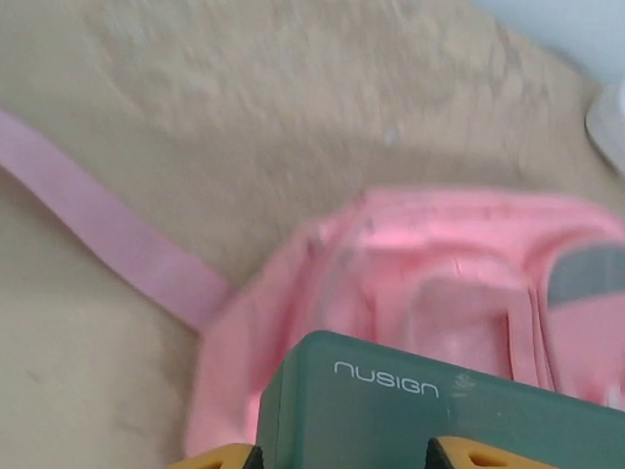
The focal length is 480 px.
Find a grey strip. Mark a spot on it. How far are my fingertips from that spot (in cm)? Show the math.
Where the fingertips would meet: at (342, 461), depth ≈ 9.4 cm
Grey strip: at (593, 271), depth ≈ 27.5 cm
Ahead = object depth − fingertip depth = 27.5 − 9.4 = 18.1 cm
Right of the fingertips ≈ 14.7 cm
Down from the fingertips ≈ -4.3 cm
Distance = √(ahead² + right² + down²) = √(18.1² + 14.7² + (-4.3)²) = 23.7 cm
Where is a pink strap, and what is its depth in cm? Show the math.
Pixel: (175, 277)
Edges: (64, 222), (95, 181)
Span in the image = √((95 − 64)² + (222 − 181)²) = 51 px
True span ≈ 2.1 cm
Depth = focal length × true span ÷ span in the image = 480 × 2.1 ÷ 51 = 19.8 cm
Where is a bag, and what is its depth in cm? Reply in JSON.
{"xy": [522, 288], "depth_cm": 23.5}
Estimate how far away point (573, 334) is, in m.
0.259
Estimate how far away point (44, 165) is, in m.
0.187
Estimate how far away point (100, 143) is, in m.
0.205
